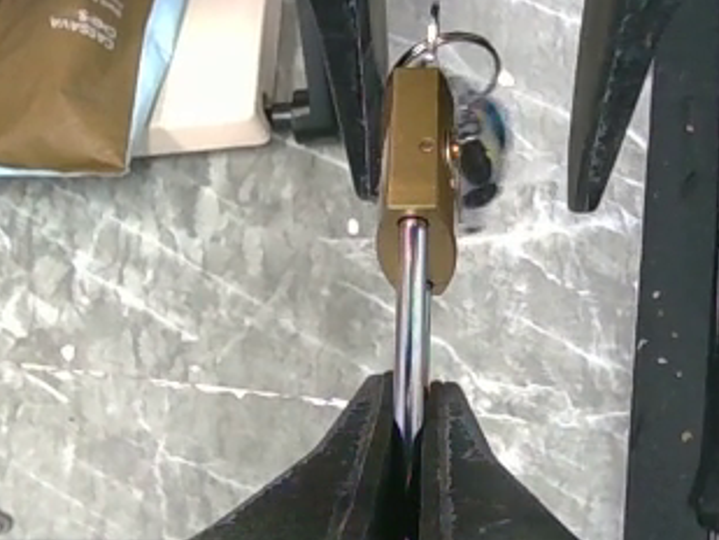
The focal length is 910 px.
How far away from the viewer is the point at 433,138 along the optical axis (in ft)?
0.451

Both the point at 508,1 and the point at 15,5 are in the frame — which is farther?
the point at 508,1

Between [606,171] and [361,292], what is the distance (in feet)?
0.834

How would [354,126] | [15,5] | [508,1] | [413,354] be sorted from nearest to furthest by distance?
[413,354]
[354,126]
[15,5]
[508,1]

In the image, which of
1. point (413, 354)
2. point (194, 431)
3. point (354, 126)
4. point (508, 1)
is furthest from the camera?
point (508, 1)

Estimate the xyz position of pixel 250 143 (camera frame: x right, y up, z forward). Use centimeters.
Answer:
(-5.0, 6.0, 43.9)

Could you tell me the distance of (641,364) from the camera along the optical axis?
0.390m

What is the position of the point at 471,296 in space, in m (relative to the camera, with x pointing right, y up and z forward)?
(0.051, -0.012, 0.409)

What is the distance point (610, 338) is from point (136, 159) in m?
0.248

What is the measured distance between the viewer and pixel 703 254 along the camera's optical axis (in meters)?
0.404

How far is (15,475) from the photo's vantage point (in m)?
0.413

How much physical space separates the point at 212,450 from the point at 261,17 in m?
0.205

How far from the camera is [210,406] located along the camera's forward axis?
410 mm

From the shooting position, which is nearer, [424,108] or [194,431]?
[424,108]

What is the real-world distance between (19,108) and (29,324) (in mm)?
100

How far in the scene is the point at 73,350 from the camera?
43.2 cm

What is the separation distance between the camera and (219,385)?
41.3 cm

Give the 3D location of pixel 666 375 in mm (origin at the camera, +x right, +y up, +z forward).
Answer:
(134, -46, 384)

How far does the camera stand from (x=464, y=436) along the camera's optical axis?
0.116 meters

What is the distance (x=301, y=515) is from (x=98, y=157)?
1.080ft

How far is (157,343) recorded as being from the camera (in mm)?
426

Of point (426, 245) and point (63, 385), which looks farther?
point (63, 385)

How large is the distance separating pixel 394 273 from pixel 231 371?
0.933ft
